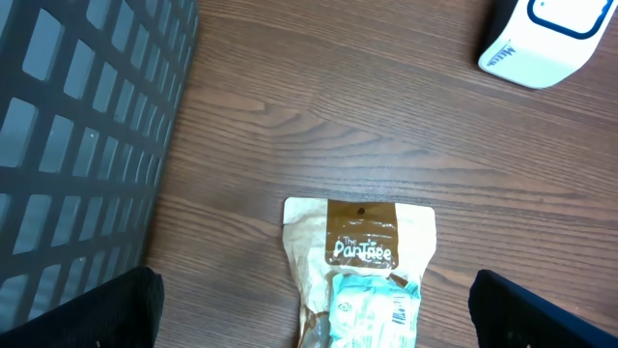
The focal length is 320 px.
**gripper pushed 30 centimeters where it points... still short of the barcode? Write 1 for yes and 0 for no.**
0

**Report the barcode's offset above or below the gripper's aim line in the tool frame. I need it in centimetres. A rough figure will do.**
down by 14 centimeters

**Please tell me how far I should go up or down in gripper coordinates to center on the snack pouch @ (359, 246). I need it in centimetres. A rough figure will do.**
down by 12 centimeters

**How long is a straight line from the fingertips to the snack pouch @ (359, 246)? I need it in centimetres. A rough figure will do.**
about 21 centimeters

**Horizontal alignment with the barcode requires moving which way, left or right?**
right

